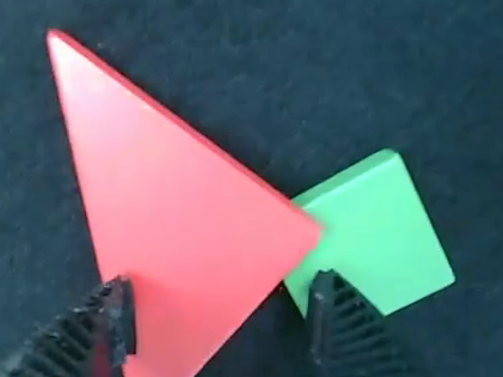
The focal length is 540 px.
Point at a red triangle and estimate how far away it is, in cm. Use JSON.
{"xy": [172, 230], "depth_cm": 11.9}
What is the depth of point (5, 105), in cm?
11.5
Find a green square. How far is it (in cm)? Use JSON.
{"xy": [375, 236], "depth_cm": 12.4}
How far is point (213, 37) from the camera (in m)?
0.114
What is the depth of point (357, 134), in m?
0.123
